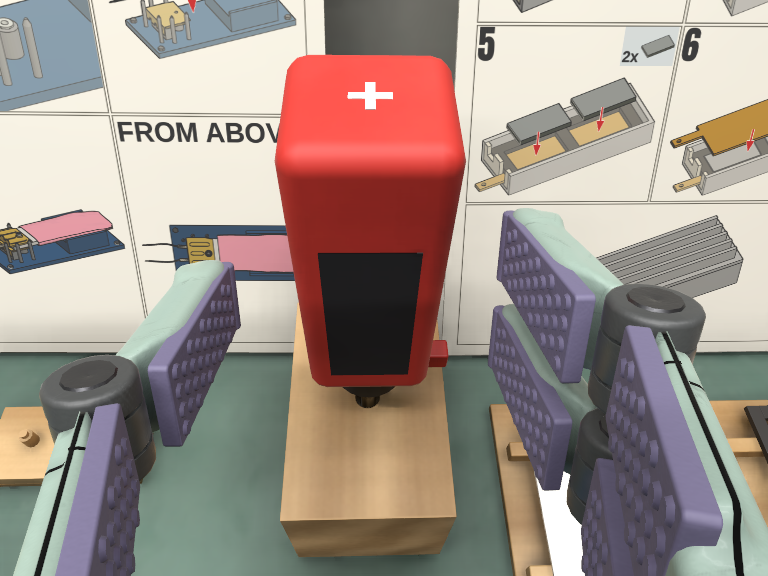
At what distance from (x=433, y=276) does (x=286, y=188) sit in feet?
0.15

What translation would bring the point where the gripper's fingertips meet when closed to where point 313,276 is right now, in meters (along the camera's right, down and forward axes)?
(-0.015, -0.011, 0.015)

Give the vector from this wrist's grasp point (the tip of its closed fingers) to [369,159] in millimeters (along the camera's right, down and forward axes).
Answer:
(1, -35, -14)

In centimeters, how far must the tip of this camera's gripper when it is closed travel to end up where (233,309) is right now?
3.4

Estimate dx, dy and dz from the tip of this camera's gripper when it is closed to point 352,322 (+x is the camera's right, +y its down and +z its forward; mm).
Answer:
(-5, 2, 33)

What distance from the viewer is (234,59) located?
272 mm

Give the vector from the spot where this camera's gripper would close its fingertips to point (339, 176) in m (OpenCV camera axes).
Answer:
(-0.006, -0.032, -0.012)

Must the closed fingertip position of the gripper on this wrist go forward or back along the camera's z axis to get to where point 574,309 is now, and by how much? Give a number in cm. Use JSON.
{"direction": "back", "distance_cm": 3.6}

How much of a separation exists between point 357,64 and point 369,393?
12.5 cm

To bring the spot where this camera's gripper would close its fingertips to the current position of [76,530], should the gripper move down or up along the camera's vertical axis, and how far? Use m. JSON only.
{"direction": "down", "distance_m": 0.021}

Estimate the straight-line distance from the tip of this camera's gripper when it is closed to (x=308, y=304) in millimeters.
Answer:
32

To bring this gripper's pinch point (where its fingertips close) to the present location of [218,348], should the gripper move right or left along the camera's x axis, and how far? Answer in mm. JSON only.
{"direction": "left", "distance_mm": 34}

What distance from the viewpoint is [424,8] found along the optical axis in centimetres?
37.5

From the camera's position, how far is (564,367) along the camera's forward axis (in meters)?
0.10

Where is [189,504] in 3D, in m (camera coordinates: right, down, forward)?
(-0.101, 0.113, 0.290)

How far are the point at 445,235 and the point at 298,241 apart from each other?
3.6 cm

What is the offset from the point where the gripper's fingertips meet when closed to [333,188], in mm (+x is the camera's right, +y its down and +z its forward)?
(-7, -29, -10)

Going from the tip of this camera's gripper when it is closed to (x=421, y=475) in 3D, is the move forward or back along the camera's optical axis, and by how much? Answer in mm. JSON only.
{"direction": "forward", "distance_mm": 101}

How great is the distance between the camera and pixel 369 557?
0.28m

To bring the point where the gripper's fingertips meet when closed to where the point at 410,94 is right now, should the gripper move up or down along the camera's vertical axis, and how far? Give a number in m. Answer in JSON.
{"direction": "up", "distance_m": 0.052}
